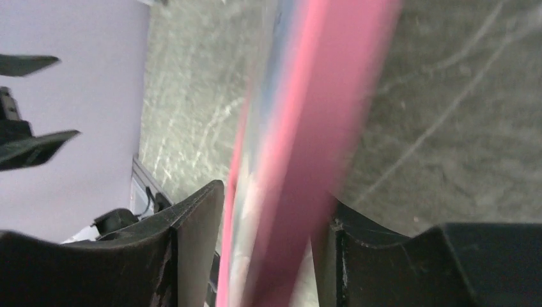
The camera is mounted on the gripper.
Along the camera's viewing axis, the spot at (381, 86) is 0.28 m out.
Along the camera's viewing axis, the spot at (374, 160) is 0.29 m out.
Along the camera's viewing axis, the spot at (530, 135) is 0.20 m out.
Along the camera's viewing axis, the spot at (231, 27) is 0.44 m out.
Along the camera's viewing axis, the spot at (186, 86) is 0.56 m out.
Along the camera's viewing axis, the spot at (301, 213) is 0.11 m out.
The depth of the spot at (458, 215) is 0.24 m.
